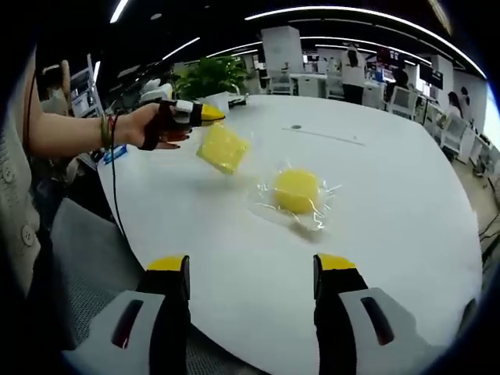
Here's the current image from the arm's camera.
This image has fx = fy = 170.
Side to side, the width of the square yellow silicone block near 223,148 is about 8.6cm.
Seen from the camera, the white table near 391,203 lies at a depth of 24.5cm.
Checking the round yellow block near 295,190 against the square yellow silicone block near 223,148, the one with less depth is the round yellow block.
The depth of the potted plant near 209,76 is 63.1cm.
